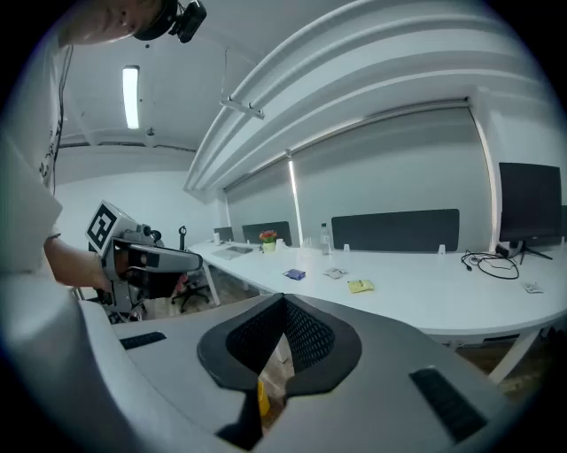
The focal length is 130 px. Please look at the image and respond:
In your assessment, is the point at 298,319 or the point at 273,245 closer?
the point at 298,319

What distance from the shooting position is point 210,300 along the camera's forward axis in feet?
5.682

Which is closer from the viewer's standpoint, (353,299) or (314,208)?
(353,299)

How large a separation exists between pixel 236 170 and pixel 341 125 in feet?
5.168

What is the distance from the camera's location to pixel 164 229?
2383 millimetres

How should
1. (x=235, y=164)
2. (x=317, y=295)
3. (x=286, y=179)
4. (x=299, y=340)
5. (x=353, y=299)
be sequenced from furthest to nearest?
1. (x=235, y=164)
2. (x=286, y=179)
3. (x=317, y=295)
4. (x=353, y=299)
5. (x=299, y=340)

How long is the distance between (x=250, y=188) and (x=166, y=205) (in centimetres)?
213.1

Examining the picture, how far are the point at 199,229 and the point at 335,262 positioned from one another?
3.225 m

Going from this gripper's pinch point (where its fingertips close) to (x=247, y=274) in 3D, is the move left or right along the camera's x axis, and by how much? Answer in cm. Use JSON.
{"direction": "left", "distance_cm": 20.4}

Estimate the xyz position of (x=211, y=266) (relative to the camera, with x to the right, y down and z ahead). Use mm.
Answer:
(-1912, 997, 3255)

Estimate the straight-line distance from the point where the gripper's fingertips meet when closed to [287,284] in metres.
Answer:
0.530

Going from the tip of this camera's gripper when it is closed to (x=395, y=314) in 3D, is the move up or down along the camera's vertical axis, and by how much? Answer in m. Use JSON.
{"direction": "down", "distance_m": 0.195}

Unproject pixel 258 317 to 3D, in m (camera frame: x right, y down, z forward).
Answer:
(-0.016, 0.057, 0.078)

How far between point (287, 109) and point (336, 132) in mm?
484

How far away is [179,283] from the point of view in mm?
189

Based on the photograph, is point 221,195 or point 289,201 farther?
point 221,195

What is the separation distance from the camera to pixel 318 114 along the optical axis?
89.5 cm

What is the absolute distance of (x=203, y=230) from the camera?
3030 mm

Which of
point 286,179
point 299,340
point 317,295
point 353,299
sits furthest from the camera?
point 286,179

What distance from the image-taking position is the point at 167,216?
2.455m

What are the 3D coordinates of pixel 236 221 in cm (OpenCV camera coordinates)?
(-89.2, -14.7, 250.3)

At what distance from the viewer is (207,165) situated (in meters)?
1.855

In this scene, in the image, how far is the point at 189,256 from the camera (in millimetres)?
174

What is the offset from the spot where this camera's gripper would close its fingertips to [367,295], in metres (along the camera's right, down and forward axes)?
(0.302, 0.183, 0.295)

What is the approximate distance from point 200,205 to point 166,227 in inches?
37.86

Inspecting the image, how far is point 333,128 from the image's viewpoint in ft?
3.351

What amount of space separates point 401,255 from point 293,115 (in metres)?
1.418
